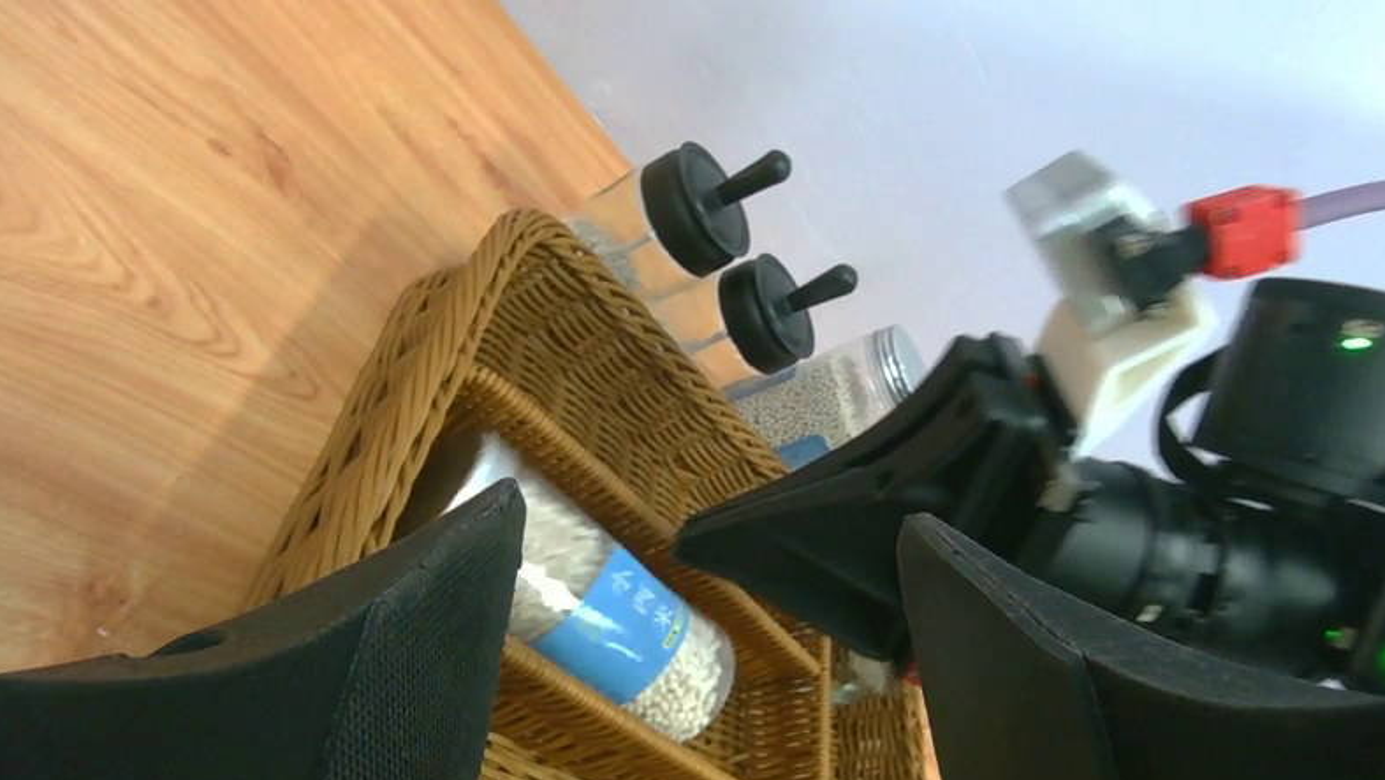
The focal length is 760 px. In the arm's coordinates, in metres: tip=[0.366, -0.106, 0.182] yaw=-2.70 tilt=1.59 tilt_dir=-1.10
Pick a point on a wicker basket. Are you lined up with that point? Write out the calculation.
Wicker basket: at (527, 353)
Spot straight below the gripper: (248, 705)
Gap right in the picture ≈ 0.043 m
Gap up in the picture ≈ 0.179 m
Picture right, in the arm's axes = (cos(yaw), sin(yaw)) = (cos(-2.70), sin(-2.70)) = (-0.904, -0.427)
Picture up, in the arm's axes = (-sin(yaw), cos(yaw)) = (0.427, -0.904)
Move = gap right × picture right + gap up × picture up = 0.043 × (-0.904, -0.427) + 0.179 × (0.427, -0.904) = (0.038, -0.180) m
Goal = tip + move = (0.366, -0.106) + (0.038, -0.180) = (0.404, -0.286) m
Length of the move = √(0.038² + (-0.180)²) = 0.184 m
Lined up (within 0.02 m)? 0.184 ≥ 0.02, so no
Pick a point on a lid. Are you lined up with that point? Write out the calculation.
Lid: at (692, 194)
Spot straight below the gripper: (248, 705)
Gap right in the picture ≈ 0.044 m
Gap up in the picture ≈ 0.234 m
Picture right, in the arm's axes = (cos(yaw), sin(yaw)) = (cos(-2.70), sin(-2.70)) = (-0.904, -0.427)
Picture up, in the arm's axes = (-sin(yaw), cos(yaw)) = (0.427, -0.904)
Move = gap right × picture right + gap up × picture up = 0.044 × (-0.904, -0.427) + 0.234 × (0.427, -0.904) = (0.060, -0.230) m
Goal = tip + move = (0.366, -0.106) + (0.060, -0.230) = (0.426, -0.336) m
Length of the move = √(0.060² + (-0.230)²) = 0.238 m
Lined up (within 0.02 m)? 0.238 ≥ 0.02, so no
